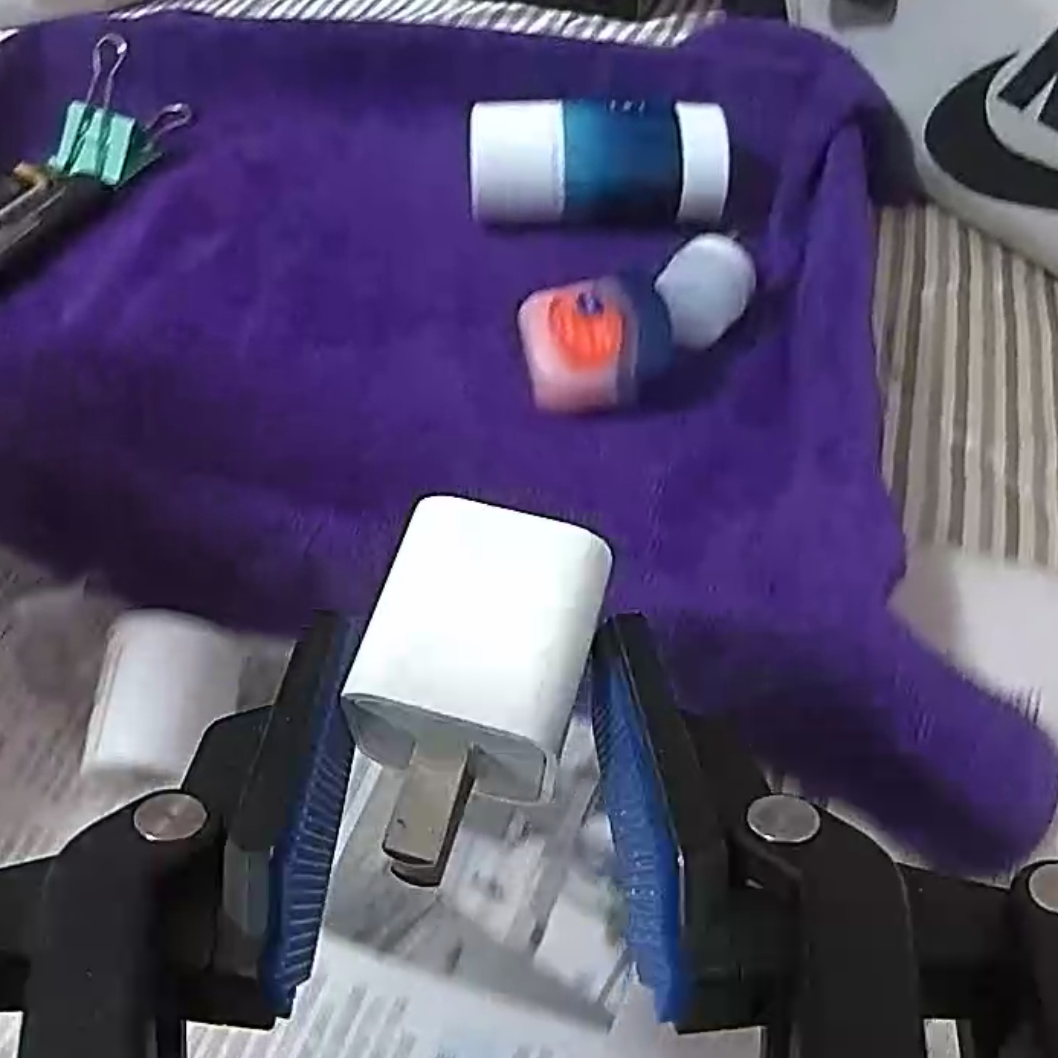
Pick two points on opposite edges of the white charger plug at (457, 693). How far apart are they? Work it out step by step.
Real size ≈ 2.5 cm
Edge pixels: (352, 665), (568, 724)
Apparent size = √((568 - 352)² + (724 - 665)²) = 224 px
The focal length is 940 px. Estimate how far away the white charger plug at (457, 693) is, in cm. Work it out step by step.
Depth = focal length · real size / apparent size = 940 · 2.5 / 224 = 10.5 cm
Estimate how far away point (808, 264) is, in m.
0.244
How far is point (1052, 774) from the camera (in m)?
0.144
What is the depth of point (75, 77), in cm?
34.6
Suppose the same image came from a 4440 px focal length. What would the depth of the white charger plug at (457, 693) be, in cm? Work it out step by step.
Depth = focal length · real size / apparent size = 4440 · 2.5 / 224 = 49.6 cm
